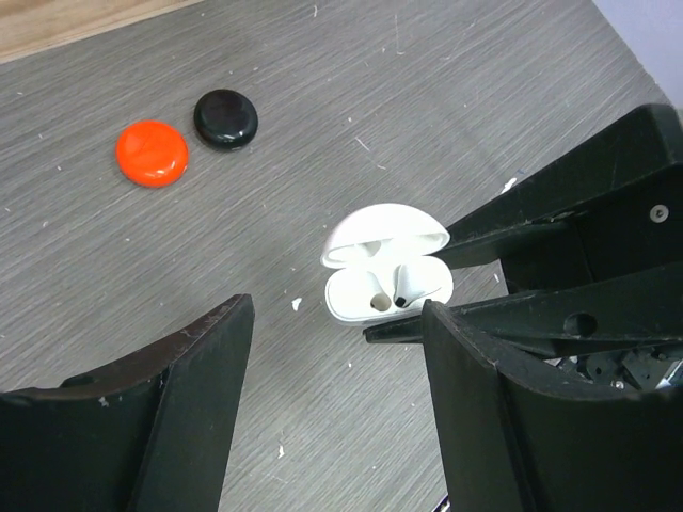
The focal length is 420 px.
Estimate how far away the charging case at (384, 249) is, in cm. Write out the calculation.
True span ≈ 4.2 cm
Edge pixels: (380, 204), (392, 319)
Apparent span = √((392 − 380)² + (319 − 204)²) = 116 px
Distance from the camera = focal length × true span / apparent span = 420 × 4.2 / 116 = 15.2 cm
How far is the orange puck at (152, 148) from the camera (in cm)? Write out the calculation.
True span ≈ 4.8 cm
Edge pixels: (152, 121), (152, 187)
Apparent span = 187 − 121 = 66 px
Distance from the camera = focal length × true span / apparent span = 420 × 4.8 / 66 = 30.5 cm
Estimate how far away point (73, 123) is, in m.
0.30
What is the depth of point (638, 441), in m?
0.05
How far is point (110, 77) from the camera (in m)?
0.32
